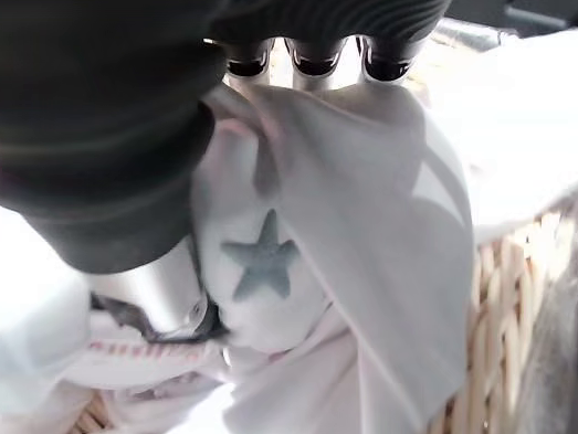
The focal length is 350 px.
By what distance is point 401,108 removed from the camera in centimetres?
10.9

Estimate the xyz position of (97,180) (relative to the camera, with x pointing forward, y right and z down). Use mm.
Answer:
(62, -34, -7)

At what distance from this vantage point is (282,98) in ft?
0.327

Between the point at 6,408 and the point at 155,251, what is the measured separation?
0.103 metres

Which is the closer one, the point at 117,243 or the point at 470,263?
the point at 117,243

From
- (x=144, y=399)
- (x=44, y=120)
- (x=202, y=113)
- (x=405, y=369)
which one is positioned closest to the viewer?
(x=44, y=120)

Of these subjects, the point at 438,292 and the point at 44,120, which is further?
the point at 438,292

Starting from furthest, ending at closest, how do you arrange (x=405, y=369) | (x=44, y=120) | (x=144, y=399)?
1. (x=144, y=399)
2. (x=405, y=369)
3. (x=44, y=120)

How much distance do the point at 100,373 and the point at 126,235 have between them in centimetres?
8.9

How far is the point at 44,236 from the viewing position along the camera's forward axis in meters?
0.073

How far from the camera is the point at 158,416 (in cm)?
15.7

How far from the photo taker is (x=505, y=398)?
6.27 inches

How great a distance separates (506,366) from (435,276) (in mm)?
93

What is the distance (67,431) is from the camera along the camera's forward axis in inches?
6.43

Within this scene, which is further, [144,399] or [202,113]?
[144,399]

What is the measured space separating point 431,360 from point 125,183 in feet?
0.340

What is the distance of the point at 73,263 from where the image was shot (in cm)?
7.8

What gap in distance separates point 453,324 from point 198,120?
0.321 feet

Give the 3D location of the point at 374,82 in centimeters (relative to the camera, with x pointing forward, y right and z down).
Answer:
(11.2, 2.6, -4.1)

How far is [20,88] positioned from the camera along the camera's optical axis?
4.6cm

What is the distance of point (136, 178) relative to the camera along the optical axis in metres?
0.064

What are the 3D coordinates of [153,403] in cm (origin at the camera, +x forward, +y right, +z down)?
(15.7, -6.4, 8.8)
